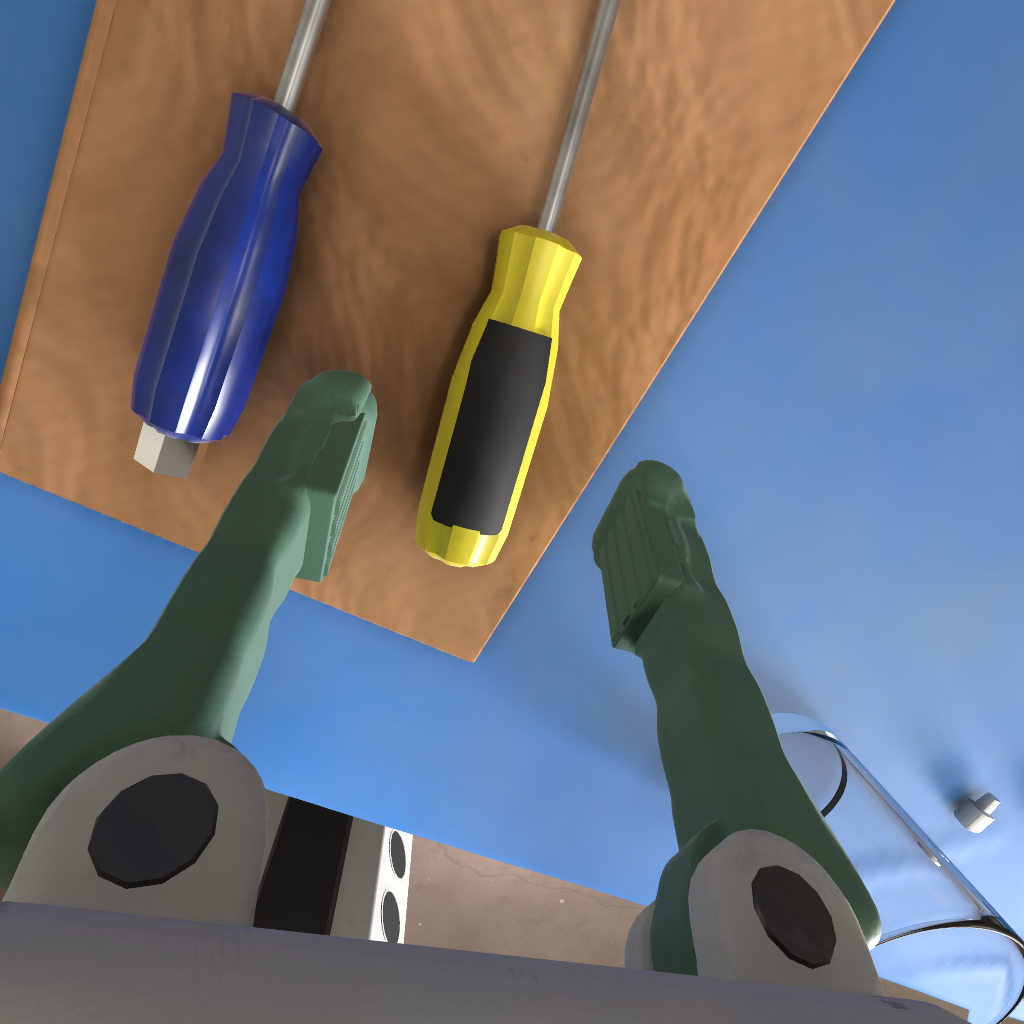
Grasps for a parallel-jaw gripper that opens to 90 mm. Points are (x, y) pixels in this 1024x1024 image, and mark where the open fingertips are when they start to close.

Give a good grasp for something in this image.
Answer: [[925, 830], [1017, 772]]

